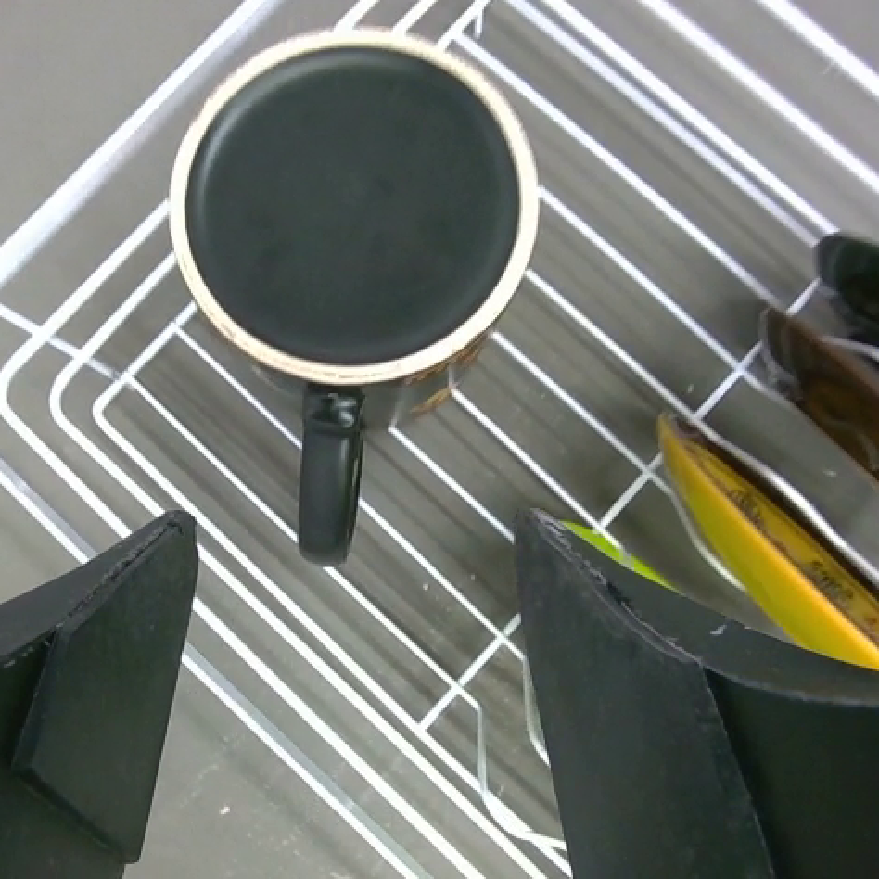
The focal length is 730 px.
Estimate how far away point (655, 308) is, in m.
0.328
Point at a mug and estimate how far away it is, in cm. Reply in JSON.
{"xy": [356, 188], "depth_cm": 20.2}
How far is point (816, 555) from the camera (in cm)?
29.4
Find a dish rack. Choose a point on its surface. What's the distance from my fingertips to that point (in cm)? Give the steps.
Where the fingertips would meet: pixel (351, 528), depth: about 14.9 cm
Dish rack: pixel (71, 368), depth: about 33.0 cm
Forward = object depth - fingertip depth = 33.0 - 14.9 = 18.1 cm
Right of the fingertips: about -12.7 cm
Down from the fingertips: about -5.0 cm
Straight-line distance = sqrt(forward^2 + right^2 + down^2) = sqrt(18.1^2 + (-12.7)^2 + (-5.0)^2) = 22.7 cm
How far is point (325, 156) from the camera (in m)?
0.202
